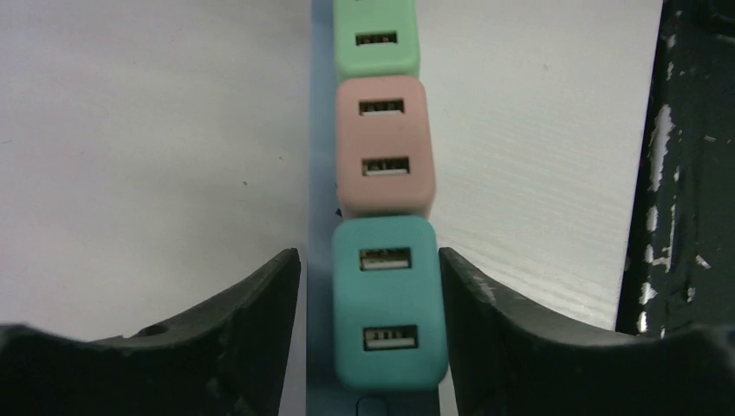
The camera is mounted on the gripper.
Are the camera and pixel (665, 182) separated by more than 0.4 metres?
nope
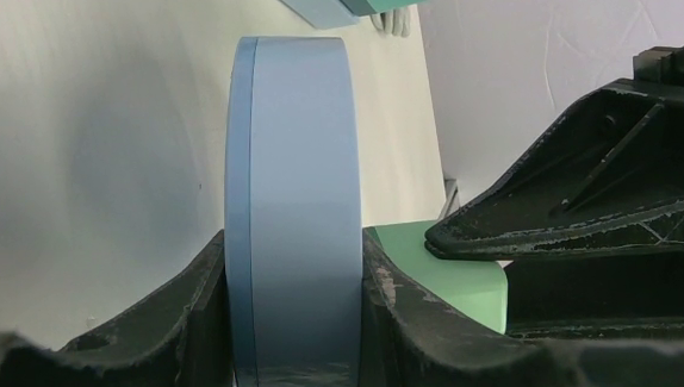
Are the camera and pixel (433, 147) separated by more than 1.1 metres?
nope
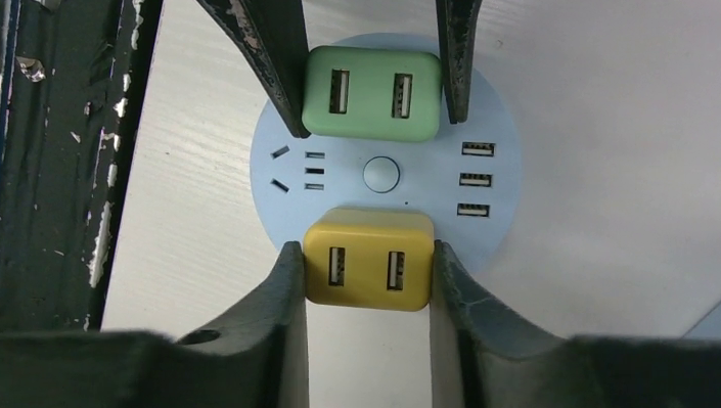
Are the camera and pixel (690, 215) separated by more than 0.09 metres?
yep
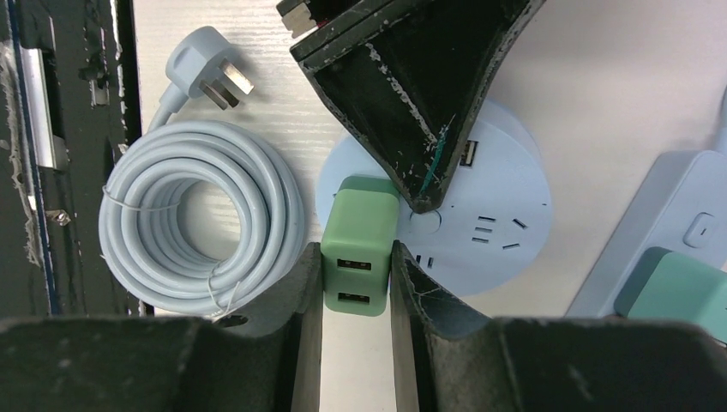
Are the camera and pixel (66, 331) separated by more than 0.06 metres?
nope
